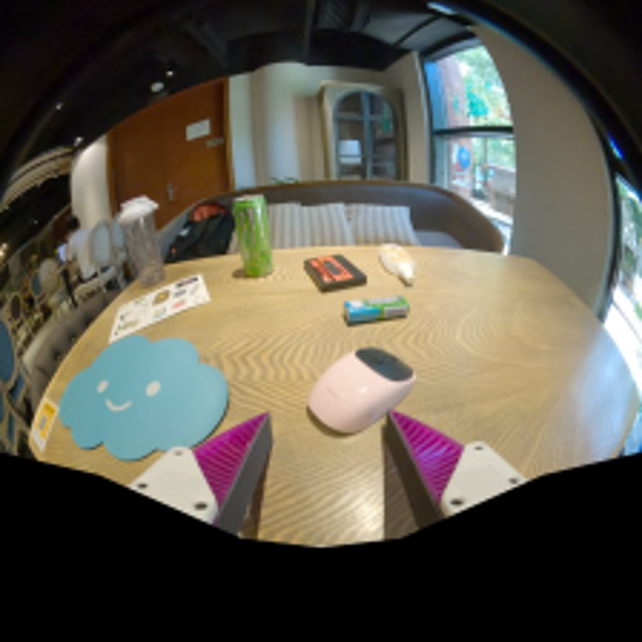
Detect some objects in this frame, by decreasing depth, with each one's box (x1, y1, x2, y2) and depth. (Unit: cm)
1. brown sofa: [158, 181, 504, 255], 131.1 cm
2. black backpack: [166, 212, 235, 264], 119.6 cm
3. striped pillow: [347, 203, 421, 246], 118.3 cm
4. striped pillow: [301, 203, 355, 246], 117.2 cm
5. striped pillow: [226, 203, 310, 252], 115.6 cm
6. white plastic bottle: [378, 244, 416, 287], 45.5 cm
7. white sticker sheet: [109, 275, 209, 344], 42.6 cm
8. black red box: [304, 255, 367, 292], 42.0 cm
9. clear plastic cup: [118, 198, 166, 287], 39.4 cm
10. green can: [232, 195, 272, 278], 38.7 cm
11. blue cloud-shaped mat: [60, 335, 229, 459], 22.4 cm
12. pink computer mouse: [310, 347, 416, 433], 19.9 cm

